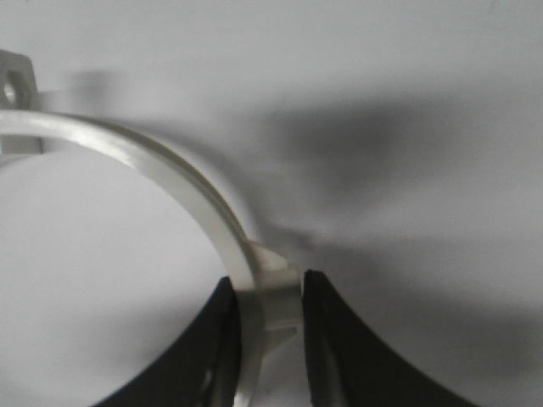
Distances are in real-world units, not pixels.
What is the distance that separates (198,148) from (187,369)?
8.2 centimetres

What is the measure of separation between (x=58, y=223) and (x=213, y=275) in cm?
5.5

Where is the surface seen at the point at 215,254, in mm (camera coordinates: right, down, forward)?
(-18, 21, 142)

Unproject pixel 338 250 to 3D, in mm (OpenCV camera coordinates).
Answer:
(23, 19, 140)

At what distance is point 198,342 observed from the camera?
0.258ft

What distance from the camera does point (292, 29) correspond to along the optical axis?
135 mm

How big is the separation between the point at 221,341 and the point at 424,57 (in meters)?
0.108

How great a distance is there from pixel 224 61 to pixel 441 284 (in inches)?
4.05

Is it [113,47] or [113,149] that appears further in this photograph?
[113,47]

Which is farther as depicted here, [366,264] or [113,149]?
[366,264]

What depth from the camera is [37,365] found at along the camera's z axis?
0.146 m

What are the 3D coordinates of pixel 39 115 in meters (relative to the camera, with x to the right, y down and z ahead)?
(-0.055, -0.019, 0.101)

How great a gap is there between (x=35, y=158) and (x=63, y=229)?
2.5cm

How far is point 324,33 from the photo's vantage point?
0.135 metres

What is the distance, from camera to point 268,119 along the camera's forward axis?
137 mm

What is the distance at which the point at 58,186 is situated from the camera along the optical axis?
5.55 inches

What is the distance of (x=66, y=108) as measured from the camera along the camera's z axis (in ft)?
0.454

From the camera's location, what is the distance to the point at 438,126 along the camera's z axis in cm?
13.7

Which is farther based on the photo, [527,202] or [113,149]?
[527,202]

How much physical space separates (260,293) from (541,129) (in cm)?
10.6

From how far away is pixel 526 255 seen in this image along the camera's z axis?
0.456 feet
